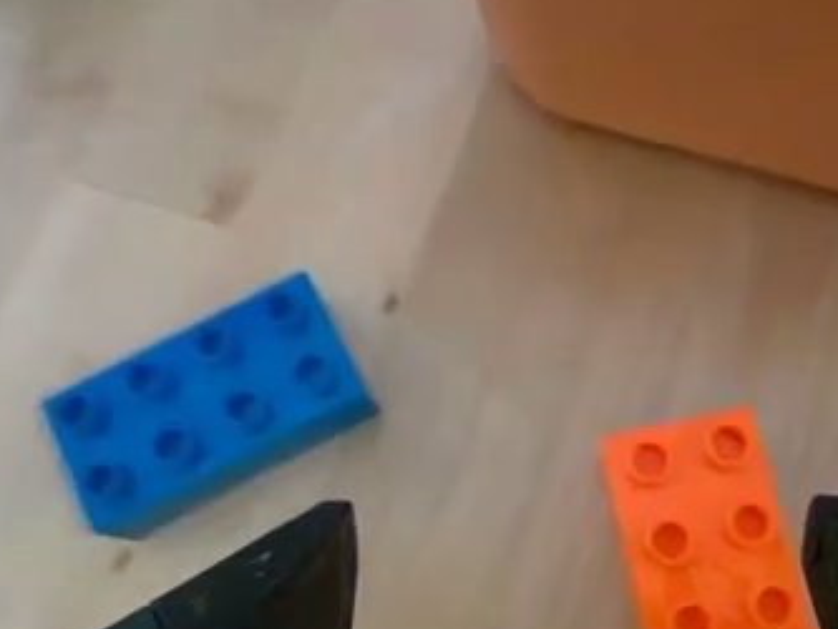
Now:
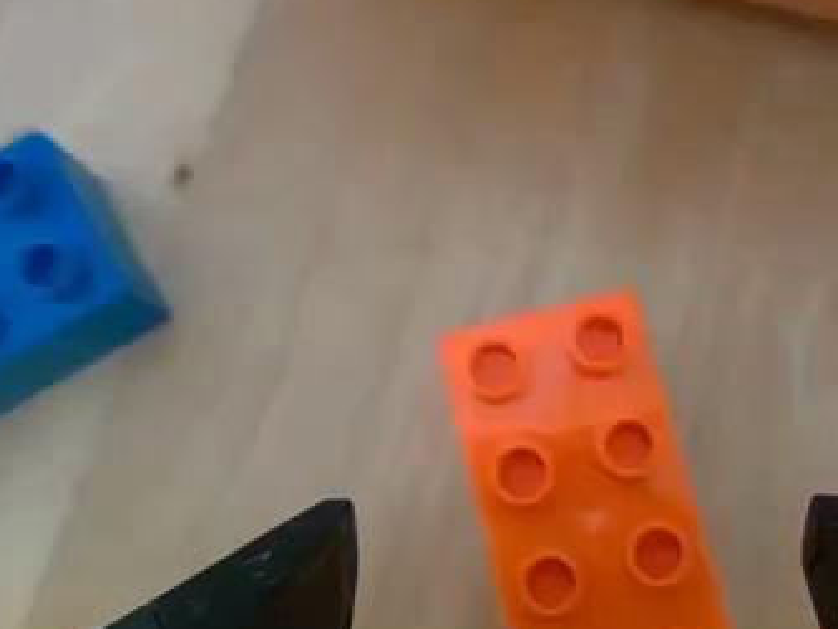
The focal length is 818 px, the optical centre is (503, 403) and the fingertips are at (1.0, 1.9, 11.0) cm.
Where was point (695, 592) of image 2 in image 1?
out of view
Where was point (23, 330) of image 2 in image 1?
[287, 418]
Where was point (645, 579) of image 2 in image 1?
[763, 625]
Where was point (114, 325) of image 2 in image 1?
[344, 417]
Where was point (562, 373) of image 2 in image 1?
[699, 467]
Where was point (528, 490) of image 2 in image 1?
[675, 554]
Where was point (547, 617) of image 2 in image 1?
out of view
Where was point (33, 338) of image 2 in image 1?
[293, 424]
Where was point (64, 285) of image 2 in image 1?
[323, 387]
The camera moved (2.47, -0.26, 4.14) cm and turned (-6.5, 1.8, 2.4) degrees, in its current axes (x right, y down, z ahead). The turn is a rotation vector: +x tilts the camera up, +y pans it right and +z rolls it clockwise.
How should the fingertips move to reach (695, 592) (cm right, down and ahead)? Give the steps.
Same point in image 1: out of view, so can't triangulate
Depth ~ 11.6 cm
Right of the camera = (x - centre x) * depth / focal length = (695 - 503) * 11.6 / 818 = 2.7 cm
Down from the camera = (y - centre y) * depth / focal length = (592 - 403) * 11.6 / 818 = 2.7 cm
From the fingertips = (right, down, depth) - fingertips = (2.7, 2.7, 11.6) - (1.0, 1.9, 11.0) = (1.7, 0.8, 0.6) cm
If I closed now, would that point be between the fingertips? yes
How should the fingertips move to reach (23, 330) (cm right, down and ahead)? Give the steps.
Same point in image 1: (287, 418)
Lens distortion: small
Without the rotation = (287, 418) rotated by (6.5, -1.8, -2.4) degrees = (257, 334)
Shift in x = 257 - 23 = 234 px
Pixels from centre = 257 - 503 = -246 px
Depth = (focal length * move right - pixels from centre * move ahead) / shift = (818 * 2.47 - (-246) * 4.14) / 234 = (2020.46 - (-1018.44)) / 234 = 3038.9 / 234 = 13.0 cm
Right of the camera = (x - centre x) * depth / focal length = (23 - 503) * 13.0 / 818 = -7.6 cm
Down from the camera = (y - centre y) * depth / focal length = (330 - 403) * 13.0 / 818 = -1.2 cm
From the fingertips = (right, down, depth) - fingertips = (-7.6, -1.2, 13.0) - (1.0, 1.9, 11.0) = (-8.6, -3.1, 2.0) cm
If I closed now, would that point be between the fingertips? no
